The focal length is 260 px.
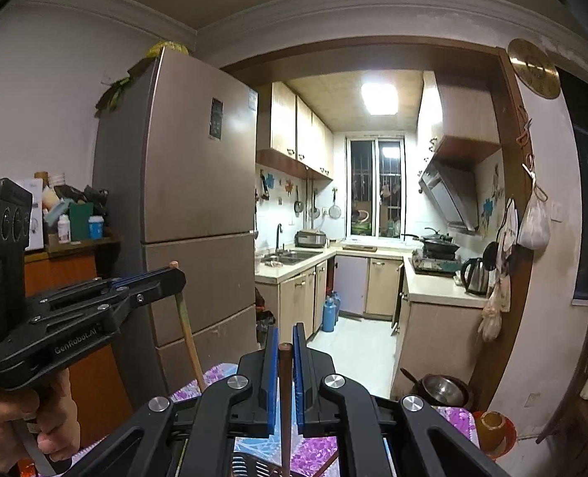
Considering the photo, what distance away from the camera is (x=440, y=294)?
48.12 inches

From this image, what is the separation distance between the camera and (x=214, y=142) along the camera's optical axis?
891 mm

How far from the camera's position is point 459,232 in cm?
191.4

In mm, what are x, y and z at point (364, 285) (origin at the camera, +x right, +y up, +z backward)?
(793, -514, -2774)

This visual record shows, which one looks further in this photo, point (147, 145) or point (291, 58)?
point (291, 58)

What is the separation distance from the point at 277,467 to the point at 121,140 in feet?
3.461

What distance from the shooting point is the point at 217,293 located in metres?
0.957

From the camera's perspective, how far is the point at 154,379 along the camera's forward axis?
74.5 cm

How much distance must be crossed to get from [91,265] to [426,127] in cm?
230.2

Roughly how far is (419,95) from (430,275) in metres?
1.579

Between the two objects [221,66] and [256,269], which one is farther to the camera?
[256,269]

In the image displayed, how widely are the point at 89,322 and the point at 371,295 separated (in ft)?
9.523

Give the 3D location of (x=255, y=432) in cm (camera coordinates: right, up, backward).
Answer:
(-1.1, -5.8, -6.1)

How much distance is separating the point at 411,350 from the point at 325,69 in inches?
67.44

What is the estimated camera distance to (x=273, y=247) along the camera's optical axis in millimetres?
2565

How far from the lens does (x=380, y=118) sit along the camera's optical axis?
2.577 m

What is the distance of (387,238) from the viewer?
321.3cm

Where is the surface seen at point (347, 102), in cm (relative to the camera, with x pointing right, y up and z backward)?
(54.0, 136.5, -227.0)

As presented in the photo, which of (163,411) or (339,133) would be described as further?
(339,133)

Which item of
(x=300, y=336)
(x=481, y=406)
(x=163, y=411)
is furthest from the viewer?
(x=481, y=406)

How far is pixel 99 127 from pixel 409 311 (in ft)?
6.225

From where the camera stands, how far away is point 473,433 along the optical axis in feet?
1.148

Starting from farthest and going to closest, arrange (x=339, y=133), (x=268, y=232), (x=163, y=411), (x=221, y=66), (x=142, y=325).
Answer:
(x=339, y=133), (x=268, y=232), (x=221, y=66), (x=142, y=325), (x=163, y=411)
